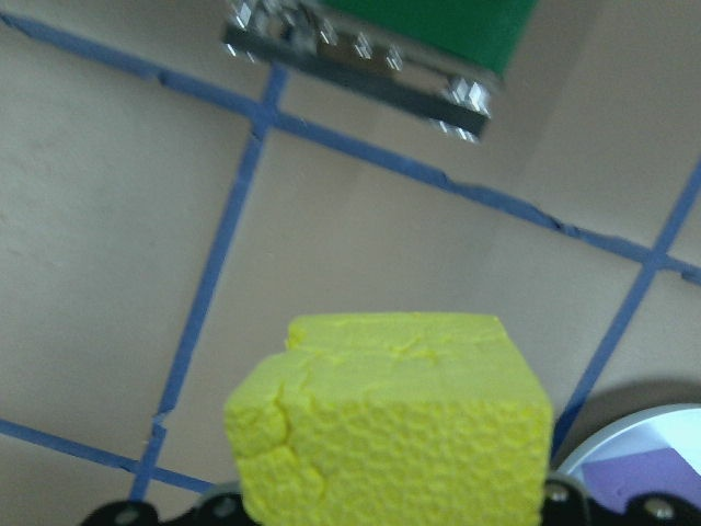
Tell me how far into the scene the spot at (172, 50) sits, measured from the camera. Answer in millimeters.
Looking through the camera, the spot at (172, 50) is about 268 millimeters away.
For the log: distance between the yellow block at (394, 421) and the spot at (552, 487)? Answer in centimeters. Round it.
The Euclidean distance from the yellow block at (394, 421) to the spot at (552, 487) measures 5 centimeters.
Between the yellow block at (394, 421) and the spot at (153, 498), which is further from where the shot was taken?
Of the spot at (153, 498) and the yellow block at (394, 421), the one sitting further away is the spot at (153, 498).
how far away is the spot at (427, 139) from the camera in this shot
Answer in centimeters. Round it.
The camera is separated from the spot at (427, 139) by 28 centimeters.
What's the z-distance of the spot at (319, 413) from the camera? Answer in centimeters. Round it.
The spot at (319, 413) sits 9 centimeters from the camera.
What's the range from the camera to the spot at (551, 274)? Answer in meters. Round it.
The estimated depth of the spot at (551, 274) from the camera is 0.30 meters.
